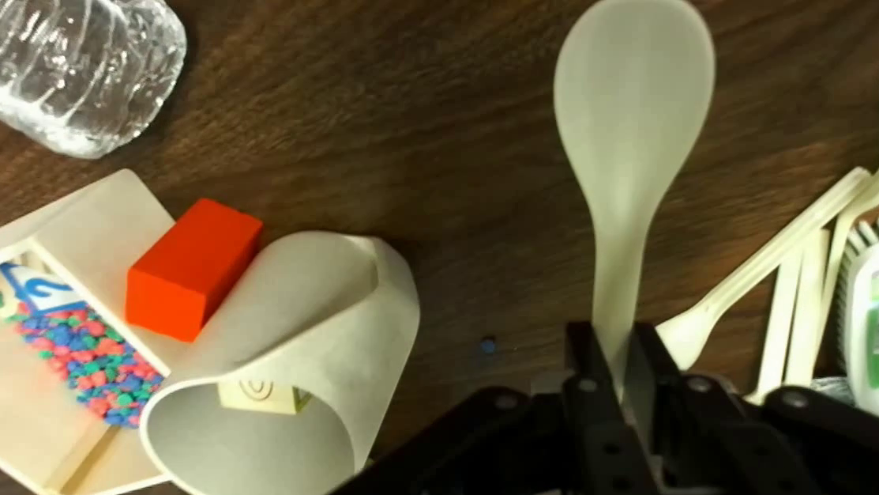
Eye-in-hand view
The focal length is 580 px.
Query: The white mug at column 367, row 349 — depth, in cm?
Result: About 20.2 cm from the camera.
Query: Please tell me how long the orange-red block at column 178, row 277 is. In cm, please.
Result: It measures roughly 6.5 cm.
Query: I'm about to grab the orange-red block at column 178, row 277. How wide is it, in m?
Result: Looks like 0.034 m.
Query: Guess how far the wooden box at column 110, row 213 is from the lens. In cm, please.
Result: About 24.5 cm.
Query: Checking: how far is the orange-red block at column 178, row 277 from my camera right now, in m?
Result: 0.226 m, roughly.
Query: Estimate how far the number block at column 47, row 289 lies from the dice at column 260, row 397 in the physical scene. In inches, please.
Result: I get 4.1 in.
